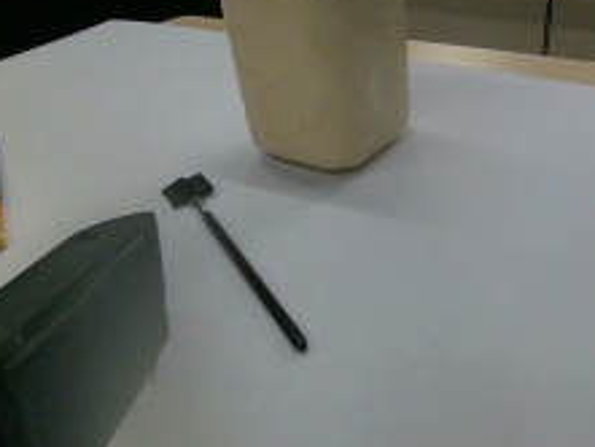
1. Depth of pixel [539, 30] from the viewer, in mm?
~1413 millimeters
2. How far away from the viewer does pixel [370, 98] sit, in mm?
~321 millimeters
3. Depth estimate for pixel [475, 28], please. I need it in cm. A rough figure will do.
~151 centimeters
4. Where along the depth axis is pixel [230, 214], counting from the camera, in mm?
~326 millimeters
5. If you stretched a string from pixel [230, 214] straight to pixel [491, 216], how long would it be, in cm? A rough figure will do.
~14 centimeters
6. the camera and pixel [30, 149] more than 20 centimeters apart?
Yep
